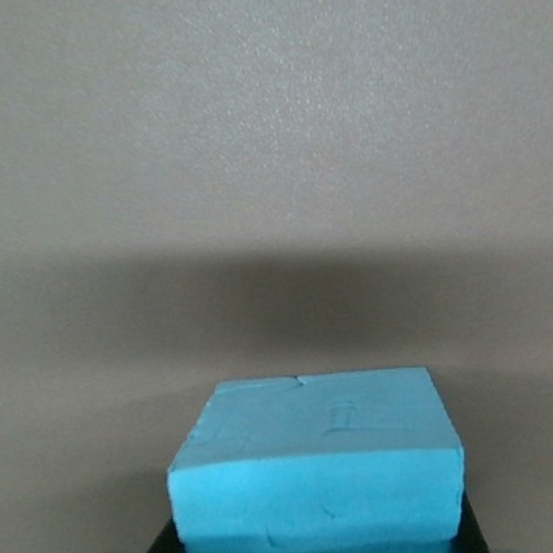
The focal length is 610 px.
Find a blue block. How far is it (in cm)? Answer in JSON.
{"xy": [315, 485], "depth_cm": 12.4}
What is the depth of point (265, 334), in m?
0.18
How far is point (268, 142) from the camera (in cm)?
16.7
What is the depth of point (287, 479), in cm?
12.4
